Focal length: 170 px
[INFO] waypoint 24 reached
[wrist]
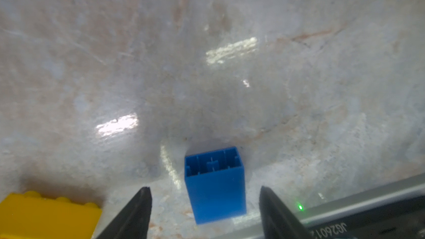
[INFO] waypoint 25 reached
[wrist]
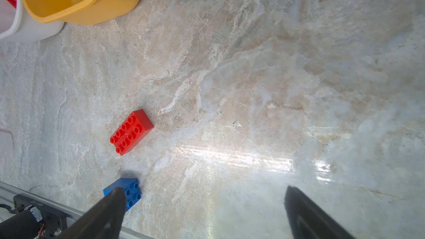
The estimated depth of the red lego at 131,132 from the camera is 236 mm.
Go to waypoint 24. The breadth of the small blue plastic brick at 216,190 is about 31 mm.
